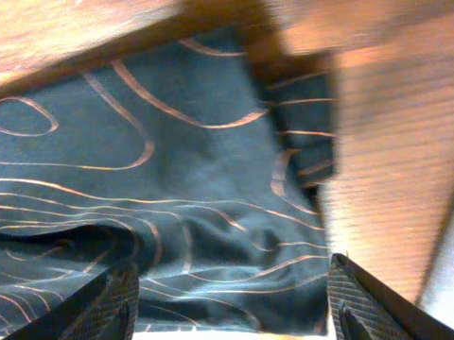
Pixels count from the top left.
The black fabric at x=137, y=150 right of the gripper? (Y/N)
N.

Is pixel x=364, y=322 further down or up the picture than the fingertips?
Down.

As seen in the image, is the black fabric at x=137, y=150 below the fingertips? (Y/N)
N.

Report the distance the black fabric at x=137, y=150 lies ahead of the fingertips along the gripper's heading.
2.4 cm.

